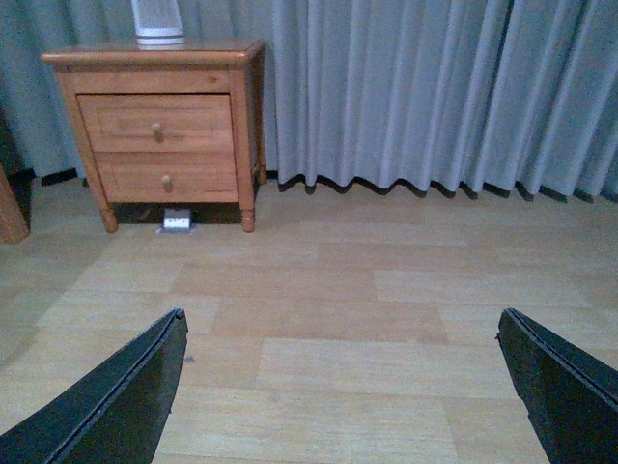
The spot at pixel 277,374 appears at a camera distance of 74.2cm.
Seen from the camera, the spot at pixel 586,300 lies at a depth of 94.1cm.
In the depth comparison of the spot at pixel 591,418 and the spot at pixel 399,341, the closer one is the spot at pixel 591,418.
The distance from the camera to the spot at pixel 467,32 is 107.6cm.
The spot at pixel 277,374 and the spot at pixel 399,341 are 26.8cm apart.
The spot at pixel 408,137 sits 126.5cm from the camera.
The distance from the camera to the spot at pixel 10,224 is 109.1cm.
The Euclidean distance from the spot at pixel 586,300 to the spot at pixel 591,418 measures 108.1cm.
